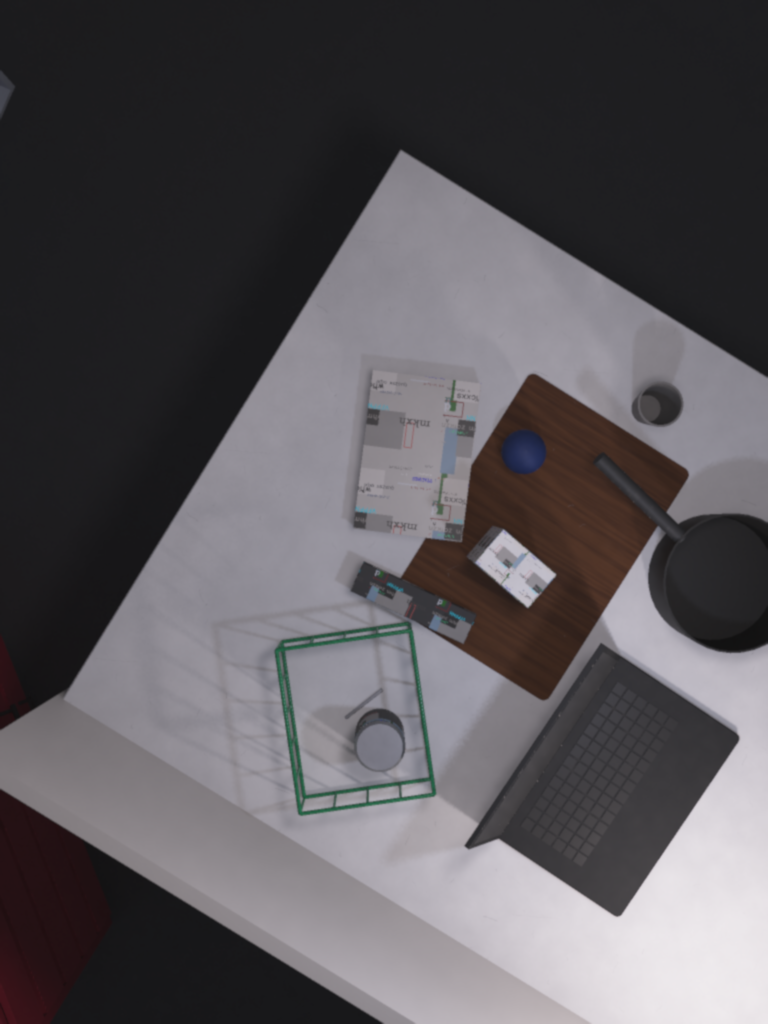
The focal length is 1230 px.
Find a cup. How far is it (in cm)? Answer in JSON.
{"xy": [658, 404], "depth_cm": 185.6}
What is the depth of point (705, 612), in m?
1.861
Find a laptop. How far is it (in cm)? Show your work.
Location: (608, 781)
Edges: (548, 871), (671, 690)
Size in pixels = sqrt((671 - 548)^2 + (871 - 690)^2) = 219 px
Real size ≈ 33.2 cm
Depth = focal length * real size / size in pixels = 1230 * 33.2 / 219 = 186.5 cm
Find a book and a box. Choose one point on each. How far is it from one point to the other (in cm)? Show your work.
Book: pixel (417, 456), depth ≈ 183.2 cm
Box: pixel (511, 565), depth ≈ 169.9 cm
Gap in the image plane ≈ 20.2 cm
Depth gap = 183.2 - 169.9 = 13.3 cm
Distance = sqrt(gap in the image plane^2 + depth gap^2) = sqrt(20.2^2 + 13.3^2) = 24.2 cm
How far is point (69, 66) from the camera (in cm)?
251.9
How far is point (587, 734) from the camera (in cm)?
185.4
